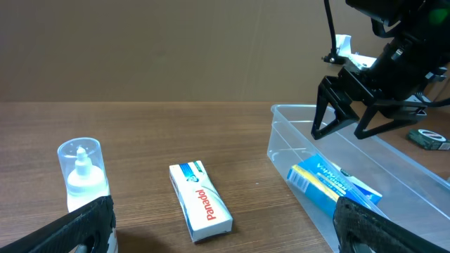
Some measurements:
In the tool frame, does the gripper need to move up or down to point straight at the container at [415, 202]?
down
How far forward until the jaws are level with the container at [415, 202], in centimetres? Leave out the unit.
15.2
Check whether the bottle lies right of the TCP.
Nope.
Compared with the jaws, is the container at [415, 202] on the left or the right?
right
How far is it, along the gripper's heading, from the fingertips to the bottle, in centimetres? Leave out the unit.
8.2
